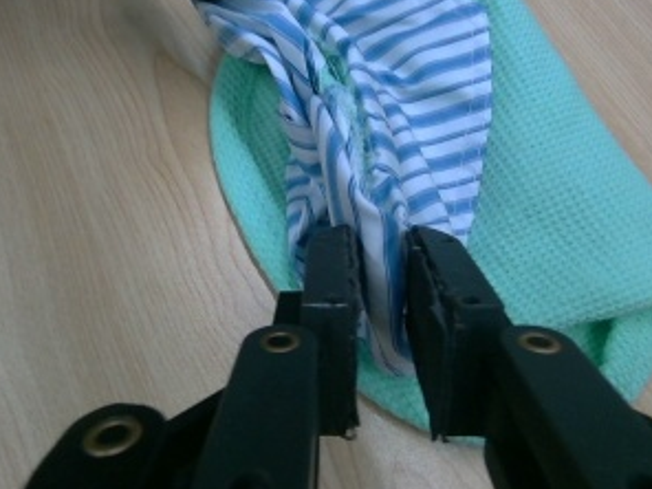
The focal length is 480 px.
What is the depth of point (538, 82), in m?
0.156
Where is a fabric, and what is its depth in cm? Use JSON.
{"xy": [390, 113], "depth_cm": 13.7}
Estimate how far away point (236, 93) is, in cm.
16.1
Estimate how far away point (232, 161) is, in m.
0.154
